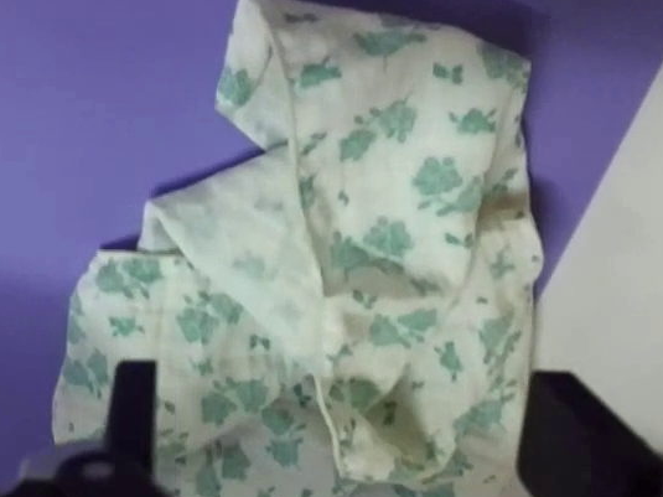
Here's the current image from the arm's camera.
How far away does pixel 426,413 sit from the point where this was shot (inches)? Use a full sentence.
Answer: From the lens, pixel 426,413 is about 14.1 inches away.
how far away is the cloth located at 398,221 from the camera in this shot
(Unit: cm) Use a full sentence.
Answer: The range from the camera to the cloth located at 398,221 is 32.3 centimetres.
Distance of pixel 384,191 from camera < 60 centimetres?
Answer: Yep.
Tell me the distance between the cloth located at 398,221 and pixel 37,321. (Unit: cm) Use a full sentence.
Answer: From the cloth located at 398,221 to pixel 37,321 it is 14.5 centimetres.
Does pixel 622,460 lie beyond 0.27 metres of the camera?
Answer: Nope.
